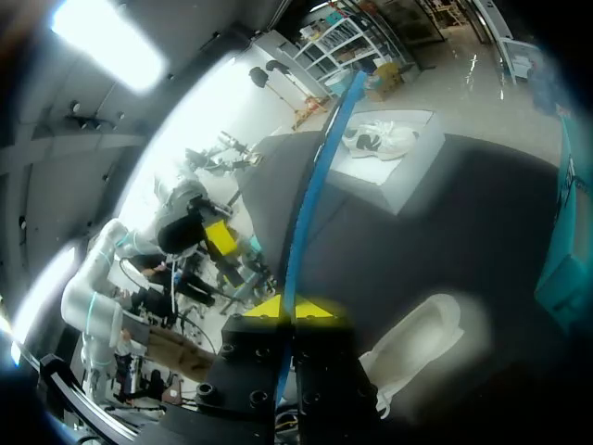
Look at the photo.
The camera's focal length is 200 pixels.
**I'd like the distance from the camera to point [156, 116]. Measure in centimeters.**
Roughly 305.9 cm from the viewpoint.

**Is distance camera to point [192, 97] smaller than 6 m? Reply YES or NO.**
YES.

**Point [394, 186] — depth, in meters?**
0.378 m or so.

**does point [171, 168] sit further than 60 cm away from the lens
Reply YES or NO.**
NO.

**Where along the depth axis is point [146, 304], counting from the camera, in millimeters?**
Roughly 2675 mm from the viewpoint.

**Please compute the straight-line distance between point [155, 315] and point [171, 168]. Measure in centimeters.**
That's roughly 368.9 cm.

